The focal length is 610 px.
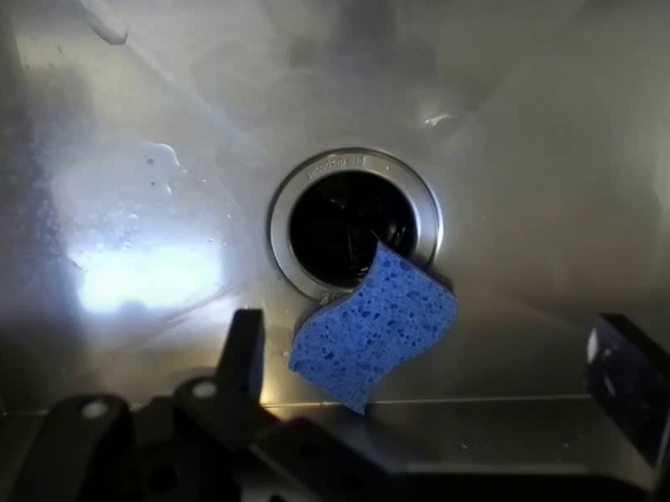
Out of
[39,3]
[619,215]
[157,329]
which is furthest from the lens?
[157,329]

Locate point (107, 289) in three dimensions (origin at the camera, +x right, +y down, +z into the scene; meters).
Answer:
(-0.165, 0.028, 0.432)

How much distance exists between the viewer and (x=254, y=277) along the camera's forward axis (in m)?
0.43

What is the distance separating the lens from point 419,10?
0.37 meters

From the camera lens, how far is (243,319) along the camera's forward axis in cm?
15.0

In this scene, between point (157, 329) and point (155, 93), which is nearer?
point (155, 93)

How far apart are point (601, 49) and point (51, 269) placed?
38.9 cm

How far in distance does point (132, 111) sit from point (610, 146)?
1.004ft

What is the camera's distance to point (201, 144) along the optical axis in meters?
0.39

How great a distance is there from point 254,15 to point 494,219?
203 millimetres

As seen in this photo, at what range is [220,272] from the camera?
0.43m

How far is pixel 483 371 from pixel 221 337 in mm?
198

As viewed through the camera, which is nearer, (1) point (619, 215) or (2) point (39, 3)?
(2) point (39, 3)

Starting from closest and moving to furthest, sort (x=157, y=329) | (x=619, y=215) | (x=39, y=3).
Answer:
1. (x=39, y=3)
2. (x=619, y=215)
3. (x=157, y=329)

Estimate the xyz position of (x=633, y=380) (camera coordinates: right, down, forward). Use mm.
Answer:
(68, 30, 140)

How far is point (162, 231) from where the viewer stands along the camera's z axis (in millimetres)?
416

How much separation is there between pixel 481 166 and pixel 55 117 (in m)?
0.28

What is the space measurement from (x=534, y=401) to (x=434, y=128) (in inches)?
8.77

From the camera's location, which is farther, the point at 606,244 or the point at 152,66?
the point at 606,244

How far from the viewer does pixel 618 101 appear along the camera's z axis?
1.269ft

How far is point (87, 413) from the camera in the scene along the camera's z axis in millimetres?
102

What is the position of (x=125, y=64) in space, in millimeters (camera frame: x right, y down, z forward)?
(-130, -116, 375)

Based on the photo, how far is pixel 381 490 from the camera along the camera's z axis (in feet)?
0.27
